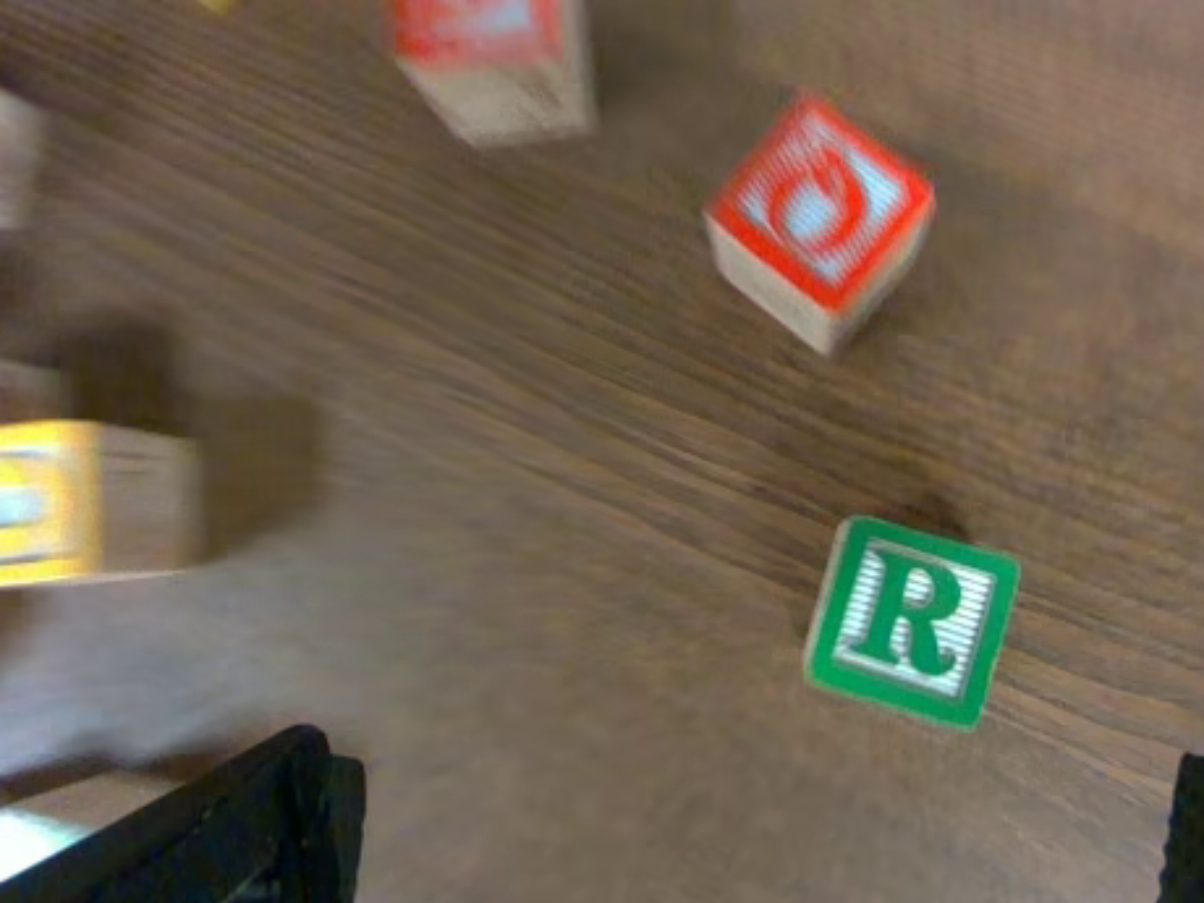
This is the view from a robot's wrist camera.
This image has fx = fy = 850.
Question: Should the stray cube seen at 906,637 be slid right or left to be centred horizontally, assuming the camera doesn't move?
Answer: left

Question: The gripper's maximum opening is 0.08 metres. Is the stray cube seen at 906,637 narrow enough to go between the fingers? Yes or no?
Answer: yes

